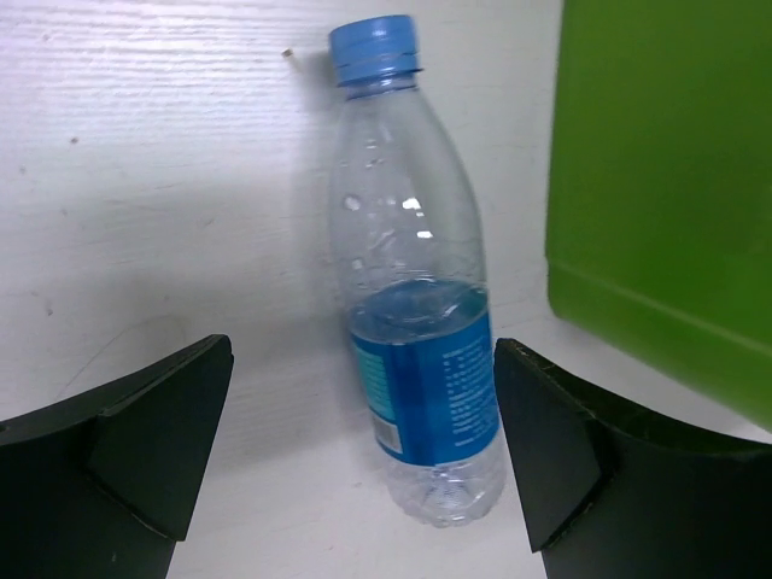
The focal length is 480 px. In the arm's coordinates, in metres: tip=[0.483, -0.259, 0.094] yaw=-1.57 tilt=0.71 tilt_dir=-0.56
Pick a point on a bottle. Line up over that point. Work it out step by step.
Bottle: at (405, 238)
Spot straight below the gripper: (292, 282)
Error right in the image ≈ 0.032 m
Error up in the image ≈ 0.027 m
Image right, in the arm's axes = (cos(yaw), sin(yaw)) = (cos(-1.57), sin(-1.57)) = (0.001, -1.000)
Image up, in the arm's axes = (-sin(yaw), cos(yaw)) = (1.000, 0.001)
Move = error right × image right + error up × image up = 0.032 × (0.001, -1.000) + 0.027 × (1.000, 0.001) = (0.027, -0.032) m
Goal = tip + move = (0.483, -0.259) + (0.027, -0.032) = (0.510, -0.291) m
Distance to move = √(0.027² + (-0.032)²) = 0.042 m
Lined up already (within 0.02 m)? 0.042 ≥ 0.02, so no
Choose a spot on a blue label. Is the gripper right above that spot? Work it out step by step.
Blue label: at (430, 389)
Spot straight below the gripper: (292, 282)
Error right in the image ≈ 0.041 m
Error up in the image ≈ -0.036 m
Image right, in the arm's axes = (cos(yaw), sin(yaw)) = (cos(-1.57), sin(-1.57)) = (0.001, -1.000)
Image up, in the arm's axes = (-sin(yaw), cos(yaw)) = (1.000, 0.001)
Move = error right × image right + error up × image up = 0.041 × (0.001, -1.000) + (-0.036) × (1.000, 0.001) = (-0.036, -0.041) m
Goal = tip + move = (0.483, -0.259) + (-0.036, -0.041) = (0.447, -0.300) m
Distance to move = √((-0.036)² + (-0.041)²) = 0.055 m
Lined up (within 0.02 m)? 0.055 ≥ 0.02, so no
